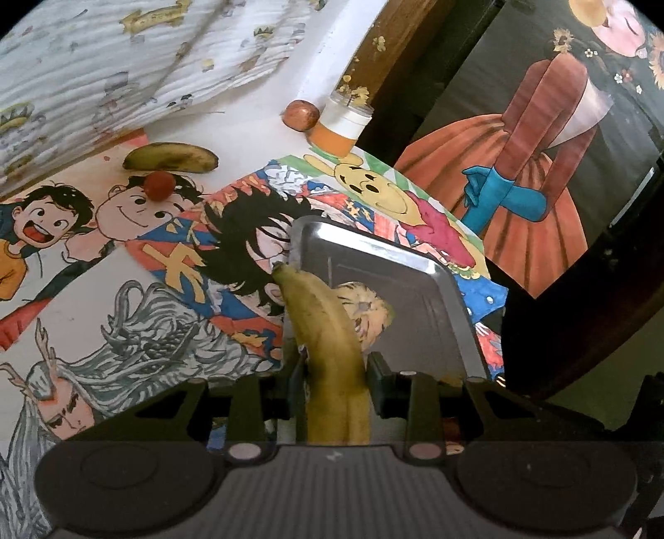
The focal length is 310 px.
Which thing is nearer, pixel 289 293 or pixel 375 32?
pixel 289 293

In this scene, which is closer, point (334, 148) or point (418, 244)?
point (418, 244)

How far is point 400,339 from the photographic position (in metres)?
0.270

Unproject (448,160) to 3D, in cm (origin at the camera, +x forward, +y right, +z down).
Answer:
(71.9, 29.9, -33.4)

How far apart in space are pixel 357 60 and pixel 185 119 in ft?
1.158

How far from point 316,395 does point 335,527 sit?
9.5cm

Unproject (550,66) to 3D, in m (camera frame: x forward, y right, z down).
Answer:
(0.466, 0.537, -0.551)

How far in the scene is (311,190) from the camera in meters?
0.377

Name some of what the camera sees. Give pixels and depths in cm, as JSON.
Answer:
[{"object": "jar", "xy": [342, 125], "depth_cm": 46.4}, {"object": "metal tray", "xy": [415, 265], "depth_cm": 35.9}, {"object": "banana", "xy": [328, 344], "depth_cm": 13.8}]

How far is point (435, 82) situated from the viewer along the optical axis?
0.617 meters

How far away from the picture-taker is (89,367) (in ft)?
0.420

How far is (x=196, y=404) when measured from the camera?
7.7 centimetres

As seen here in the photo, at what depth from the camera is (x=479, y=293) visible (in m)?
0.379

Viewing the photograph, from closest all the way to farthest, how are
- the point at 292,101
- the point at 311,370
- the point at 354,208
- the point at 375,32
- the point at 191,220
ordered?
the point at 311,370
the point at 191,220
the point at 354,208
the point at 375,32
the point at 292,101

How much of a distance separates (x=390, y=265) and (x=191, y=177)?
241 millimetres

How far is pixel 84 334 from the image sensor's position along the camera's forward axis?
13.7 cm

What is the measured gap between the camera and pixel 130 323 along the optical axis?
160mm

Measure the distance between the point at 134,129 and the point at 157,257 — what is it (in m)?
0.167
